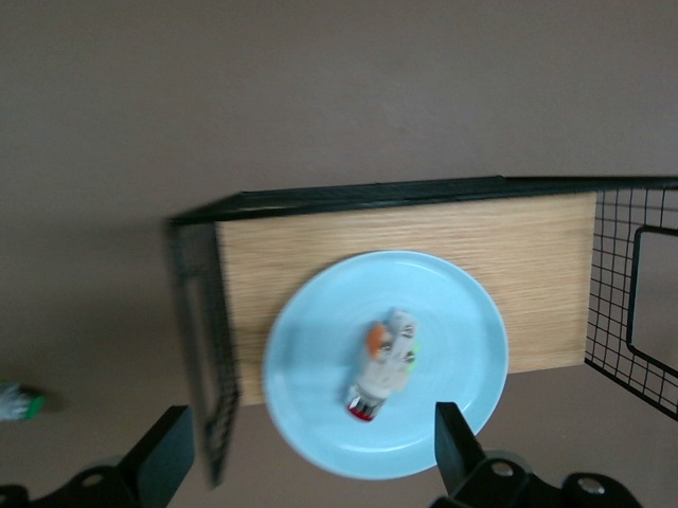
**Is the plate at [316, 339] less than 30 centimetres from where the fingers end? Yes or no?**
Yes.

